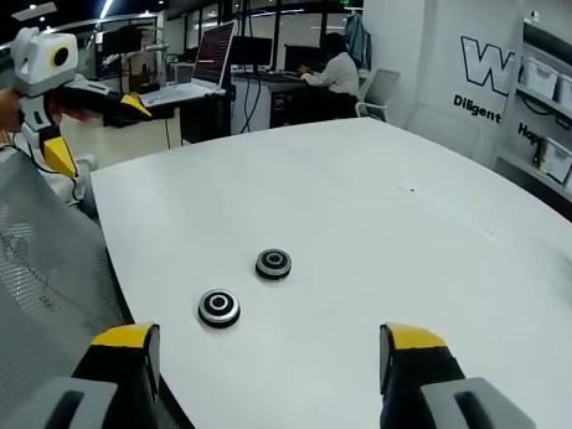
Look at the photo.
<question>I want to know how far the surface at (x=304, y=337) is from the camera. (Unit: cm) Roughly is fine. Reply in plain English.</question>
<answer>The camera is separated from the surface at (x=304, y=337) by 25 centimeters.</answer>
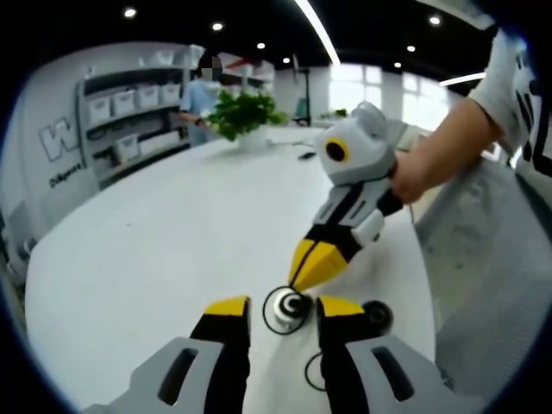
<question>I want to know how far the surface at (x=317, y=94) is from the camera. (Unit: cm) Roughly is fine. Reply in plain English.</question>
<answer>The camera is separated from the surface at (x=317, y=94) by 408 centimeters.</answer>
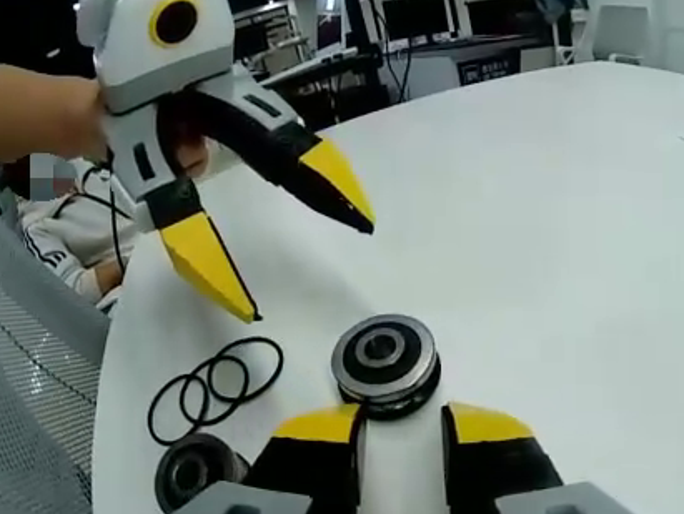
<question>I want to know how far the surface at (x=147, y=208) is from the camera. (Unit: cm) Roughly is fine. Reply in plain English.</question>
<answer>The camera is separated from the surface at (x=147, y=208) by 13 centimeters.</answer>
